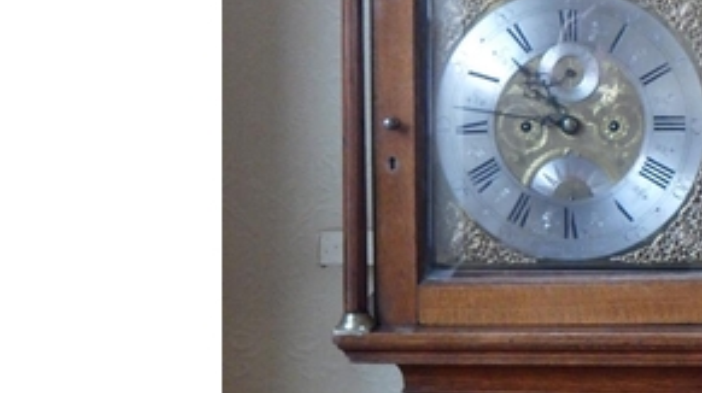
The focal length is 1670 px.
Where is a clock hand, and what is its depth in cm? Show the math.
Position in the image: (541, 119)
Edge pixels: (457, 107), (580, 124)
Size in pixels = sqrt((580 - 457)^2 + (124 - 107)^2) = 124 px
True size: about 13.2 cm
Depth = focal length * true size / size in pixels = 1670 * 13.2 / 124 = 177.8 cm
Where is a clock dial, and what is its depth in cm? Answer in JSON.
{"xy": [568, 126], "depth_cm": 177.3}
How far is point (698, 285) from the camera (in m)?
1.758
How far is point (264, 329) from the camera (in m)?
2.130
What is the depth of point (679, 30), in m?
1.766
